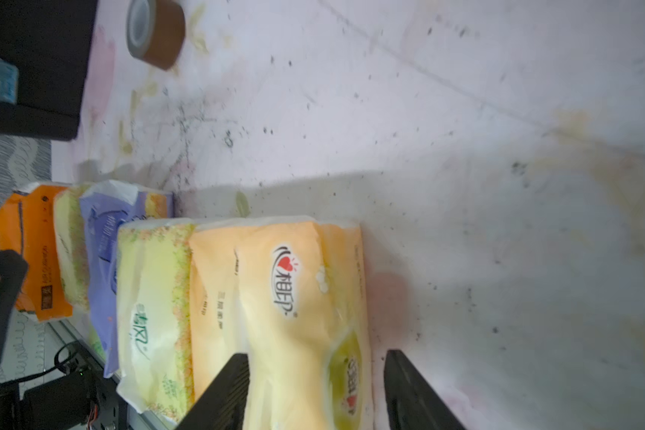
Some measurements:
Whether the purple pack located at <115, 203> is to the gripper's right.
No.
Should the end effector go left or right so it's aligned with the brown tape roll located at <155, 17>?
Left.
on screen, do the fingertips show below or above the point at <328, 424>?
Above.
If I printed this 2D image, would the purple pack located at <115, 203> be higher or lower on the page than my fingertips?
Higher.
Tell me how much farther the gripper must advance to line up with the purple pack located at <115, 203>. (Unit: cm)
About 13.9 centimeters.
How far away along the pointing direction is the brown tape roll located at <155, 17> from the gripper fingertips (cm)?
About 19.1 centimeters.
